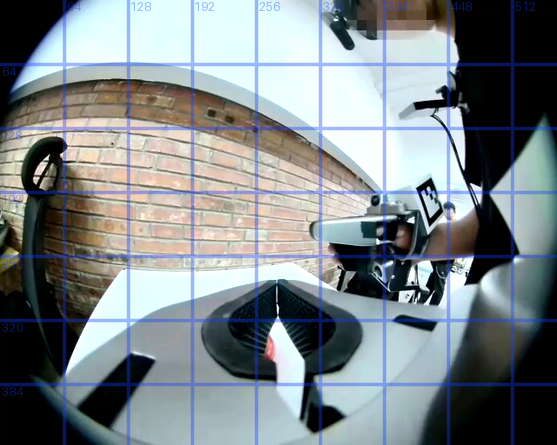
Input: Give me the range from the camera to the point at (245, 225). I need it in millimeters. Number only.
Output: 543
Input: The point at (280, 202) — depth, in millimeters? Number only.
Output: 623
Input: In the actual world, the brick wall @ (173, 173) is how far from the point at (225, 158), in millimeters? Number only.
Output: 194
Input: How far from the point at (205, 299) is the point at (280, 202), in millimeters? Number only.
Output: 566
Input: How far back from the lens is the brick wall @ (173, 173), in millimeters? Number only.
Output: 360
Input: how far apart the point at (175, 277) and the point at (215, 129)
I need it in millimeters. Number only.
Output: 556
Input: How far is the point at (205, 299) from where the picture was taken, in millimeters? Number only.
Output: 78
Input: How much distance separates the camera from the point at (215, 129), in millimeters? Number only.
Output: 404
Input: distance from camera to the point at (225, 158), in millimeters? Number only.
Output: 450
